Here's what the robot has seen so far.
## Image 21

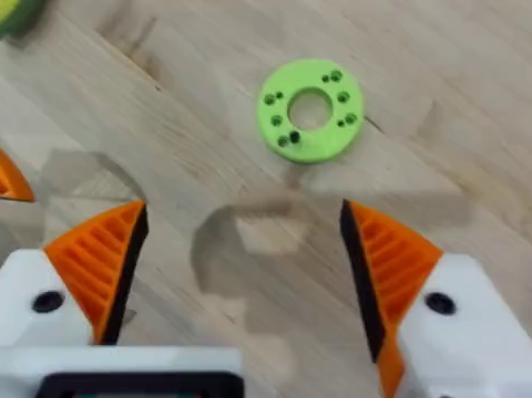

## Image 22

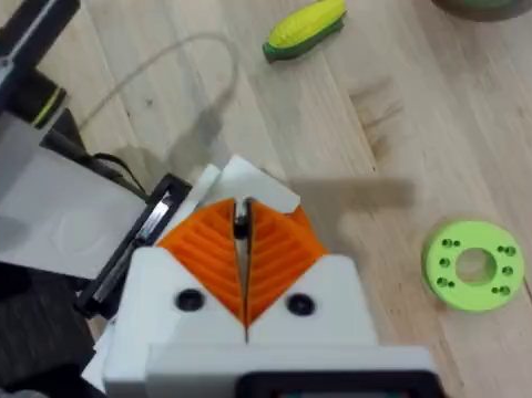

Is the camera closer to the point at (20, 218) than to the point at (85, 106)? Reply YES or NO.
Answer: YES
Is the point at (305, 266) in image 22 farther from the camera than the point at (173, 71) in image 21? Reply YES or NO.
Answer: NO
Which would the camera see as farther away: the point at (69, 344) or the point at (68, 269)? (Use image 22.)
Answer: the point at (69, 344)
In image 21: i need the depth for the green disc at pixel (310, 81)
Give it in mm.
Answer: around 345 millimeters
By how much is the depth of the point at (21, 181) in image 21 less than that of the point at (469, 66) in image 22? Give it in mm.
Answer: 210 millimeters
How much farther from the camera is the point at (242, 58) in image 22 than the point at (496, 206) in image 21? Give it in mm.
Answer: 77 millimeters
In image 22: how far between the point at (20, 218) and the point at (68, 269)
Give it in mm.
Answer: around 46 millimeters
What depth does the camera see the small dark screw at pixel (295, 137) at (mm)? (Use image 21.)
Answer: around 346 millimeters
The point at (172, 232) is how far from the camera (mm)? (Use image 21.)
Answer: around 366 millimeters
